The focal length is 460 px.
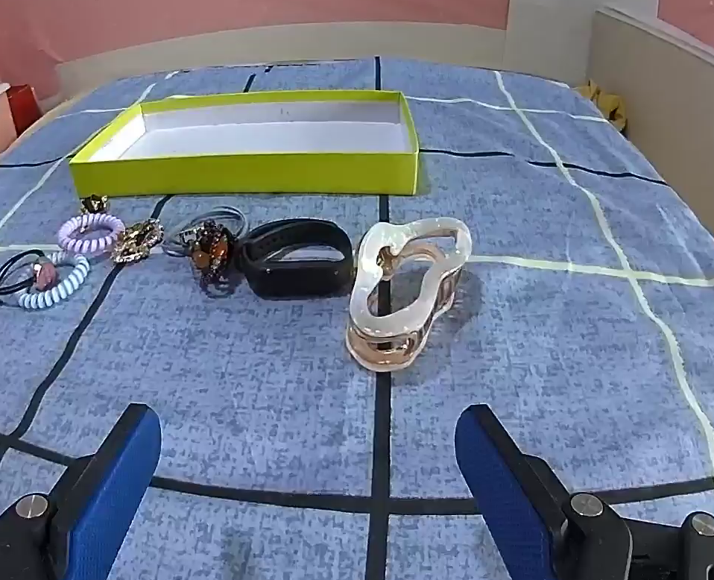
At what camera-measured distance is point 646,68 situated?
3.076 ft

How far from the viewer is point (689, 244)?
29.9 cm

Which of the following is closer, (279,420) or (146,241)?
(279,420)

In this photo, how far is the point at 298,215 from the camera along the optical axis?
1.001 ft

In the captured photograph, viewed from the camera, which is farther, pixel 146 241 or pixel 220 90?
pixel 220 90

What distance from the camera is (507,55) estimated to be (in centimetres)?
134.5

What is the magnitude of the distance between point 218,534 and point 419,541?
0.07 meters

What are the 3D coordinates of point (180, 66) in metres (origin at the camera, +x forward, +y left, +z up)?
(1.461, 0.631, 0.832)

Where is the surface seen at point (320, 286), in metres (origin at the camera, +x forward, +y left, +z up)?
(0.244, 0.019, 0.002)

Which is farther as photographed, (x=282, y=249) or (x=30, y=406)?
(x=282, y=249)

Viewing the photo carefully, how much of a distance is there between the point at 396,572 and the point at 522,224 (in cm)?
24.2

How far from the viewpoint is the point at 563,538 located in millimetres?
66

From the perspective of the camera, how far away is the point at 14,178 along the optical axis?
1.219ft

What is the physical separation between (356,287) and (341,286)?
4.4 cm

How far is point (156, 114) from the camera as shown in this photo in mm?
426

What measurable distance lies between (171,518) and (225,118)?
0.39 metres

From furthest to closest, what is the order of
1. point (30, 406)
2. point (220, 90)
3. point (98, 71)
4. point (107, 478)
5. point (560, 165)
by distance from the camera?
1. point (98, 71)
2. point (220, 90)
3. point (560, 165)
4. point (30, 406)
5. point (107, 478)

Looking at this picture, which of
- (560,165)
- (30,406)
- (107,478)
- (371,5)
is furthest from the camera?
(371,5)

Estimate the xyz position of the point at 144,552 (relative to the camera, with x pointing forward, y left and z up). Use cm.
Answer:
(12.9, 7.2, -9.3)

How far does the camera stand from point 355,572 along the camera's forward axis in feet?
0.44

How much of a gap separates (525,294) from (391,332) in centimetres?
10.4

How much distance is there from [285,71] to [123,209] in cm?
34.3

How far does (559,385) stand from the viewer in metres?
0.20
